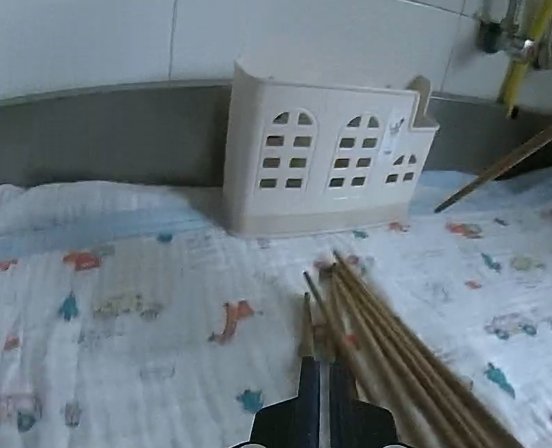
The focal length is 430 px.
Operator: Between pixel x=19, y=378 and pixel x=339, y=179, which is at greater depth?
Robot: pixel x=339, y=179
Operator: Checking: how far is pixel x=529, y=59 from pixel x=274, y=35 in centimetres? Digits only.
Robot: 29.9
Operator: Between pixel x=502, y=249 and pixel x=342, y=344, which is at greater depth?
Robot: pixel x=502, y=249
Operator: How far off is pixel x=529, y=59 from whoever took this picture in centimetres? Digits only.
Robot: 41.9
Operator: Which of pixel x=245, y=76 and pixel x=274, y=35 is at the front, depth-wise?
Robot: pixel x=245, y=76
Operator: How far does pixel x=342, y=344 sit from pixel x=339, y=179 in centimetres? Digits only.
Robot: 15.1
